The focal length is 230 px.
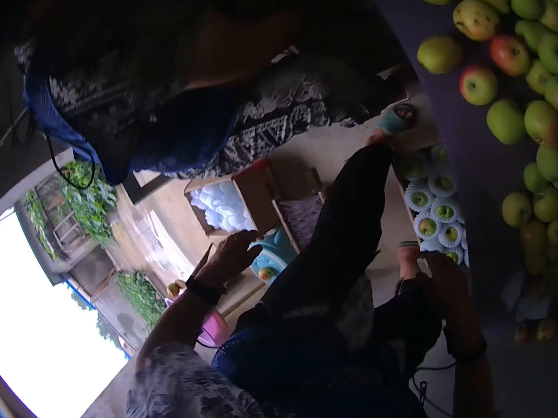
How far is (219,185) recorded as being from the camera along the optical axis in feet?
3.488

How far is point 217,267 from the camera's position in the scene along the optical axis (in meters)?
0.405

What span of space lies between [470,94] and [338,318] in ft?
1.321

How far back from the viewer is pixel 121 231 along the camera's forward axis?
408.9cm

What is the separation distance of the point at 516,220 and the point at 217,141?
0.587 m

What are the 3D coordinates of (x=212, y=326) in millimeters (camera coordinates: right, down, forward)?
(-350, 584, 1040)

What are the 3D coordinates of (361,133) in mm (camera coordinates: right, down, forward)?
(286, -271, 767)

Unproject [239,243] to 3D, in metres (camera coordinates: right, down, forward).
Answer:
(-0.075, 0.065, 0.434)

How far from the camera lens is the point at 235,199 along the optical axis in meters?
1.118

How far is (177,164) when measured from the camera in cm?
47.6

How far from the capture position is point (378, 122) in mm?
705

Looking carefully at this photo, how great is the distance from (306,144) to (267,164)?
0.219 metres

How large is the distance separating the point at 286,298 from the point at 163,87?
34.6 centimetres

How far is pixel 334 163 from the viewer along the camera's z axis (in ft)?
3.040

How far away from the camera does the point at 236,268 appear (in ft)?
1.390

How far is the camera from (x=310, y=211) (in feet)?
2.448
